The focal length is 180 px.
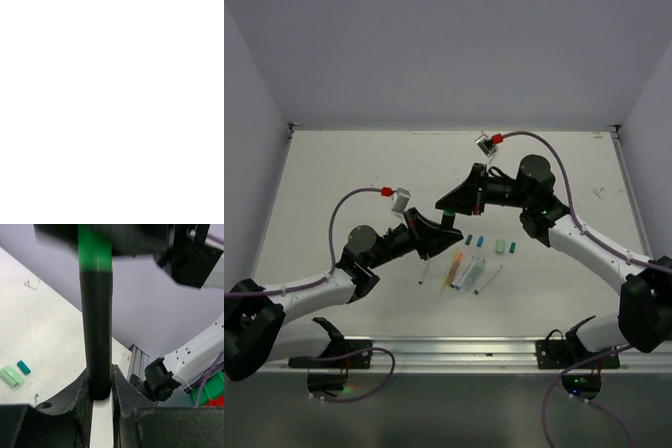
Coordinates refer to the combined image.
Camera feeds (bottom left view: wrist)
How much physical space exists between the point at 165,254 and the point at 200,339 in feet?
0.855

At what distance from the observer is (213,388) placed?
27.66 inches

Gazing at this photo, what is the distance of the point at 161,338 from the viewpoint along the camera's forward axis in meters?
0.751

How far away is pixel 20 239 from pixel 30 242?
1.61 inches

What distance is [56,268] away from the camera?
2.357ft

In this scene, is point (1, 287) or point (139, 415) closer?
point (139, 415)

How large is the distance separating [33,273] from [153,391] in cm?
64.6

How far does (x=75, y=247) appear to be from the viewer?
0.090 m

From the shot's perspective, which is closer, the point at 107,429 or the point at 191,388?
the point at 107,429

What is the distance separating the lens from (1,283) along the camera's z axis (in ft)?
1.744

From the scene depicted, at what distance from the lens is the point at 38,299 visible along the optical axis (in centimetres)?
59.2

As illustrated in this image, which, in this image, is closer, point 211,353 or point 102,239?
point 102,239

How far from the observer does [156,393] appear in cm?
44.1

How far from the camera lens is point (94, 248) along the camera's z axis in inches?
3.35

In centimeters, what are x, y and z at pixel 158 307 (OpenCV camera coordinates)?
(18.0, -10.9, 70.3)

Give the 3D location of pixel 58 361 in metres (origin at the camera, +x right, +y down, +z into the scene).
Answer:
(-0.134, 0.064, 0.454)

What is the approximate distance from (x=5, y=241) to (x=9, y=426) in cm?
88.0
